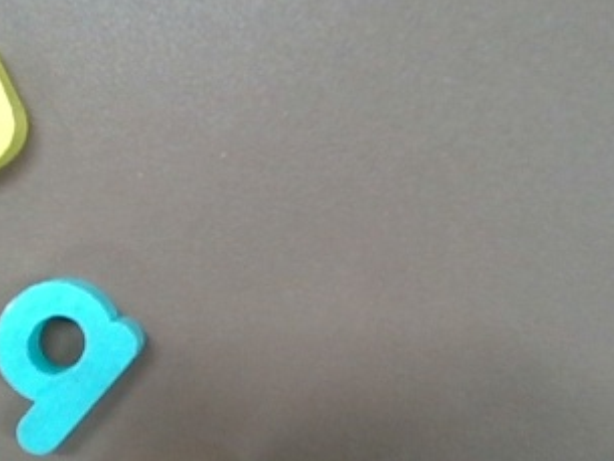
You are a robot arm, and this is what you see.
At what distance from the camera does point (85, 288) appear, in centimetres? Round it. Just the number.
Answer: 14
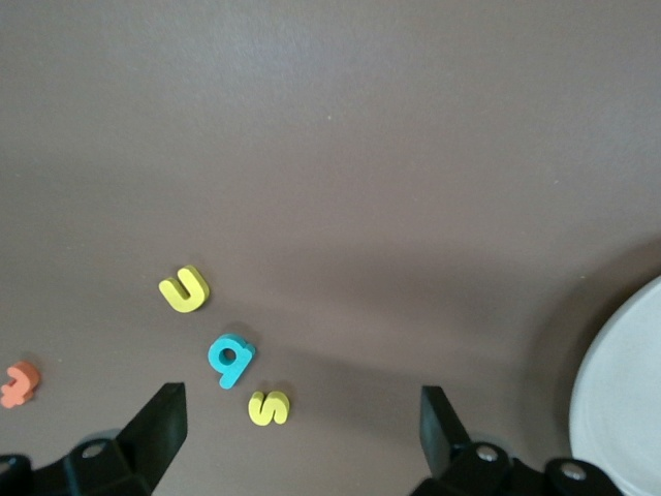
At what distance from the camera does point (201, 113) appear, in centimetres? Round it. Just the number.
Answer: 22
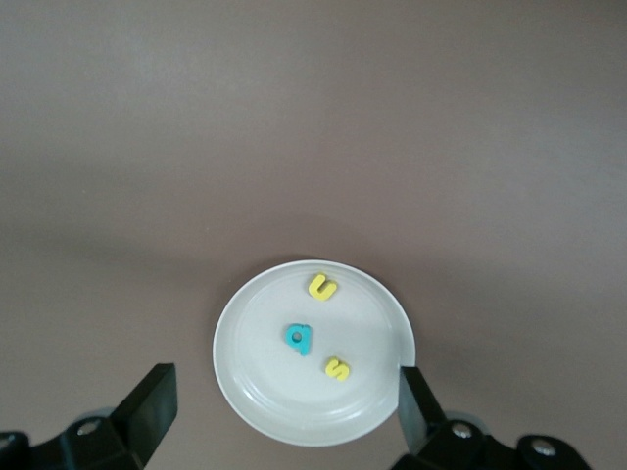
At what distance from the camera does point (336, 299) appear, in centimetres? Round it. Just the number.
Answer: 38
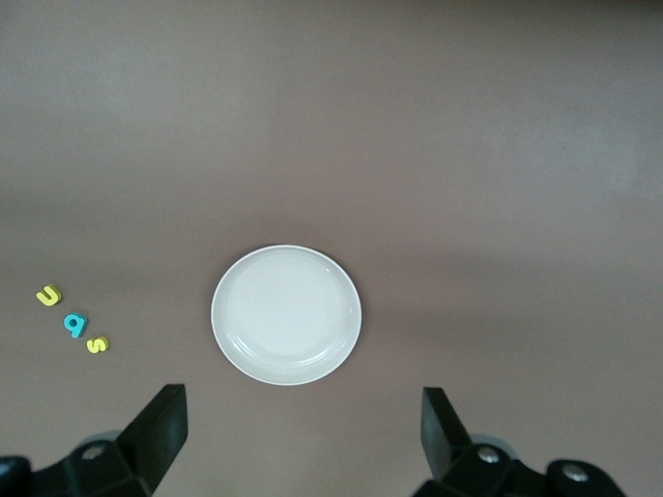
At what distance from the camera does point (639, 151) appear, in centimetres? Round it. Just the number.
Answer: 52
